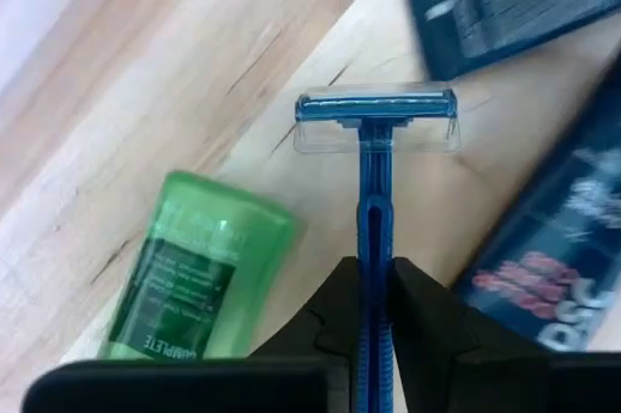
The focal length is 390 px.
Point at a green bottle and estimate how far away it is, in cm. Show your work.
Location: (219, 232)
Edges: (136, 261), (261, 308)
Apparent span = √((261 − 136)² + (308 − 261)²) = 134 px
True span ≈ 3.3 cm
Depth = focal length × true span / apparent span = 390 × 3.3 / 134 = 9.6 cm
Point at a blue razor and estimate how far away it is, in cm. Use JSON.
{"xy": [383, 111], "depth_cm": 9.4}
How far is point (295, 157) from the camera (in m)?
0.123
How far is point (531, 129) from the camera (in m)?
0.122
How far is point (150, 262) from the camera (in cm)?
9.7
